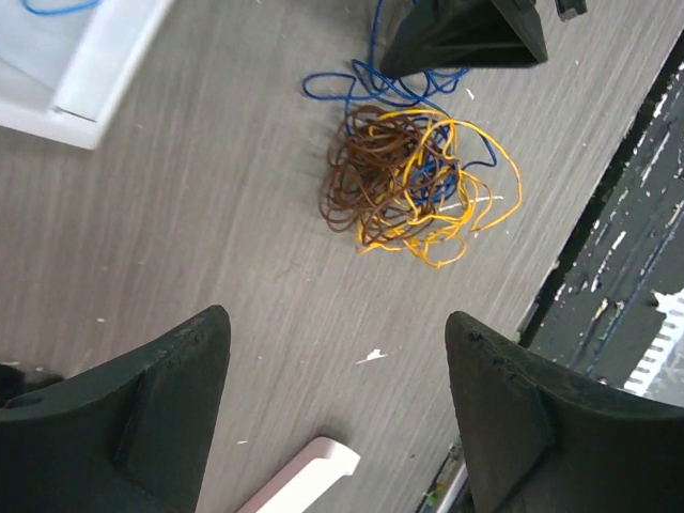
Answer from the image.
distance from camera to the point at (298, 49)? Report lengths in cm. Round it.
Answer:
Approx. 26 centimeters
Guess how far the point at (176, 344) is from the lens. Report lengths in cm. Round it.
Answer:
Approx. 11 centimeters
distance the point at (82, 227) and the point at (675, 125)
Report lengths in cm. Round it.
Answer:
Approx. 40 centimeters
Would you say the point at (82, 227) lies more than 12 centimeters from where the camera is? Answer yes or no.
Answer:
Yes
